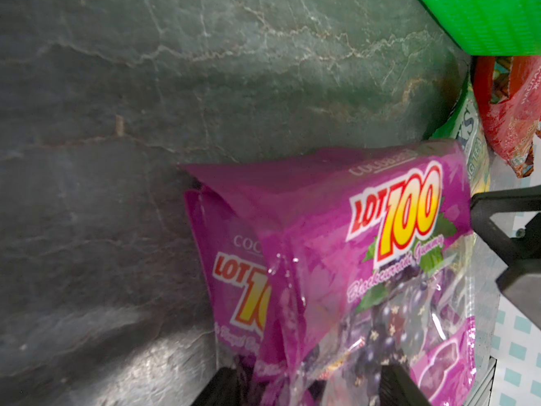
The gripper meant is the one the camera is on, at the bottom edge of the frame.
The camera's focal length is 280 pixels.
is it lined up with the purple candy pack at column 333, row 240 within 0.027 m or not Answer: nope
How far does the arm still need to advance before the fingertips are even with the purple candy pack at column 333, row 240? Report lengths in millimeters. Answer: ~13 mm
